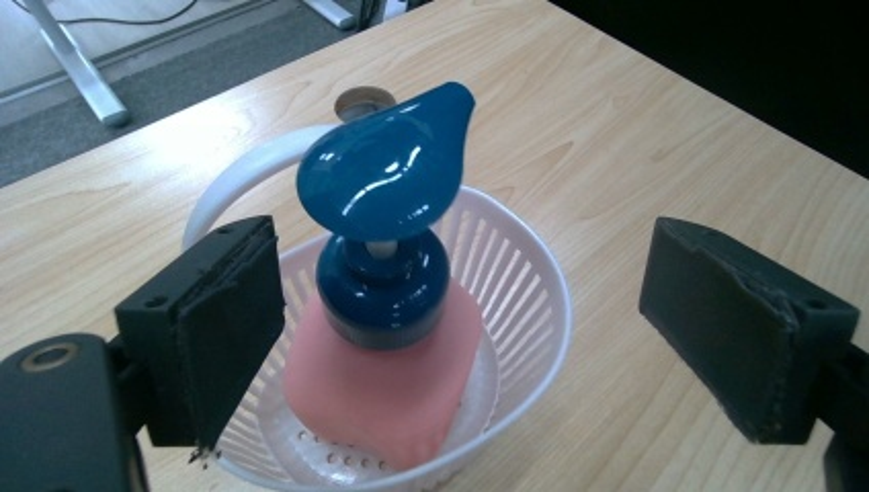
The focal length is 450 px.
Measured across, the glossy blue teardrop-topped plastic knob at (378,179) comes to thirty-six millimetres.
The estimated depth of the glossy blue teardrop-topped plastic knob at (378,179) from the camera is eighty-seven millimetres.
As the crow flies, the white slotted basket at (275,456) to the glossy blue teardrop-topped plastic knob at (378,179) is one hundred sixty-nine millimetres.
As for the white slotted basket at (275,456) and the bottle at (384,343), the farther away is the white slotted basket.
